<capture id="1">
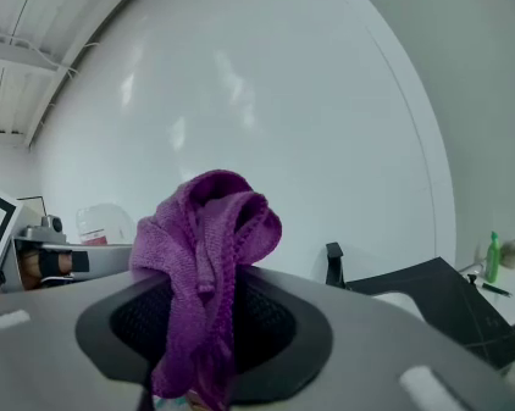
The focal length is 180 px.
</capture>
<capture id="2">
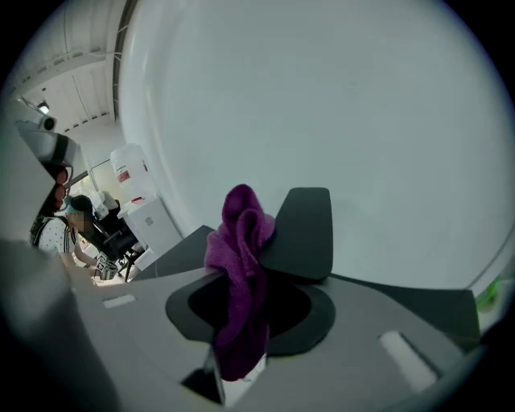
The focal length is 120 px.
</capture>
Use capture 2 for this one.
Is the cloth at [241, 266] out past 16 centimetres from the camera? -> No.
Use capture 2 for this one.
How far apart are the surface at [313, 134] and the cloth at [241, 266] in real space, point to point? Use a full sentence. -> distance from the surface at [313, 134] to the cloth at [241, 266] is roughly 15.1 centimetres
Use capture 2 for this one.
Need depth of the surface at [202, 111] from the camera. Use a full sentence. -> The distance from the camera to the surface at [202, 111] is 19.1 centimetres.
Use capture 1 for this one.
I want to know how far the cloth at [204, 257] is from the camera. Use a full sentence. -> The cloth at [204, 257] sits 8.6 centimetres from the camera.
